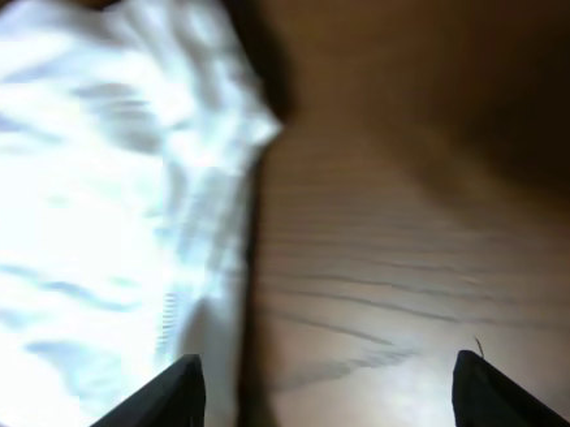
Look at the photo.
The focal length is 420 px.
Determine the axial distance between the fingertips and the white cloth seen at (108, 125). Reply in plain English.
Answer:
The remaining forward travel before the fingers are even with the white cloth seen at (108, 125) is 12.4 centimetres.
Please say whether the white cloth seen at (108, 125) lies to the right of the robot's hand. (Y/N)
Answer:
N
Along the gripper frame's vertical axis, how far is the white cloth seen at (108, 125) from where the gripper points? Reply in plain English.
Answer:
The up/down offset of the white cloth seen at (108, 125) from the tool axis, in the gripper's frame, is 3.6 centimetres up.
